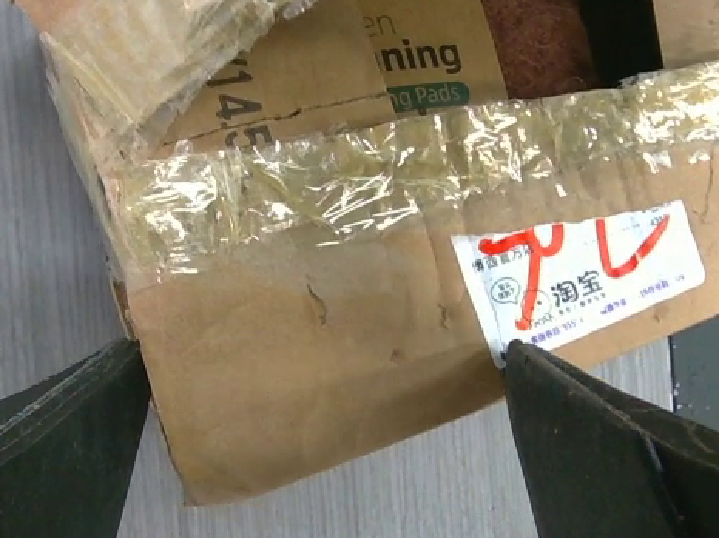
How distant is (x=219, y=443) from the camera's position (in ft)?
0.414

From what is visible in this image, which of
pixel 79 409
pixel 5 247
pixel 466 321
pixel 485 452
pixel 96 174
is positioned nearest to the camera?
pixel 79 409

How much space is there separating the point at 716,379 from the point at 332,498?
203 mm

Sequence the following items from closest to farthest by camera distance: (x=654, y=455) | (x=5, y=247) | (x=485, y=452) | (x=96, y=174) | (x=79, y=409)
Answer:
1. (x=654, y=455)
2. (x=79, y=409)
3. (x=96, y=174)
4. (x=5, y=247)
5. (x=485, y=452)

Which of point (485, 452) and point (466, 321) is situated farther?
point (485, 452)

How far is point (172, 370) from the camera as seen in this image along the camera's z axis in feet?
0.411

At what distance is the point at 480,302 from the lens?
15.2cm

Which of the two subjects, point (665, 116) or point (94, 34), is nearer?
point (94, 34)

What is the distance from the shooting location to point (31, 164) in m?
0.200

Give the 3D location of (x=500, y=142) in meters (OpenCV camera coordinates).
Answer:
(0.035, -0.031, 0.152)

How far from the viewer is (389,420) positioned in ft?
0.464

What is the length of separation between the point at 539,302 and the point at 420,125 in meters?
0.053

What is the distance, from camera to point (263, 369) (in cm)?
13.3

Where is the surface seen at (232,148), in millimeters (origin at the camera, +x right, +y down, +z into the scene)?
(-28, -26, 132)

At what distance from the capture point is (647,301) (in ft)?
0.537

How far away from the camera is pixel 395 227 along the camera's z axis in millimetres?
146

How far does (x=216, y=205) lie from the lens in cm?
13.0

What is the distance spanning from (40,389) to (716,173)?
176 millimetres

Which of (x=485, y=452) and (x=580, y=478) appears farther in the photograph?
(x=485, y=452)

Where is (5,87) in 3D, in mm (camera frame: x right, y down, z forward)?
(-118, -61, 199)

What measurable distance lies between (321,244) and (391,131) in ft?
0.103

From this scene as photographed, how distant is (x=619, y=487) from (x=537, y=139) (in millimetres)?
89
